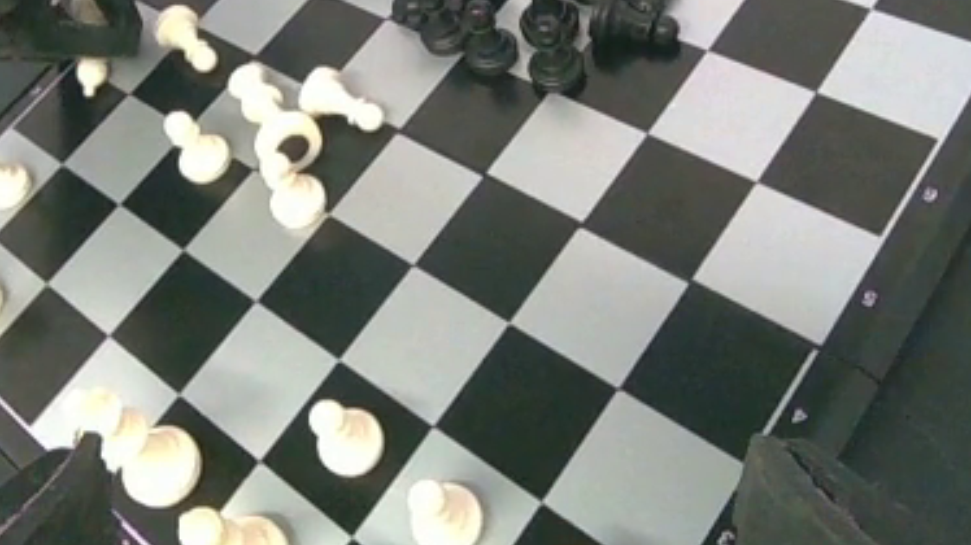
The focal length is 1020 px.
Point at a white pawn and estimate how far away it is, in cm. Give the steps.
Position in the image: (346, 432)
Opposite edges: (346, 408), (346, 476)
Apparent size = 476 - 408 = 68 px
Real size ≈ 1.5 cm
Distance from the camera = focal length * real size / apparent size = 1020 * 1.5 / 68 = 22.5 cm
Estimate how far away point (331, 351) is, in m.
0.26
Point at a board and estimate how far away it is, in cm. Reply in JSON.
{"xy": [681, 260], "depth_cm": 24.9}
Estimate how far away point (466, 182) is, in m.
0.28
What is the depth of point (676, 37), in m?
0.28
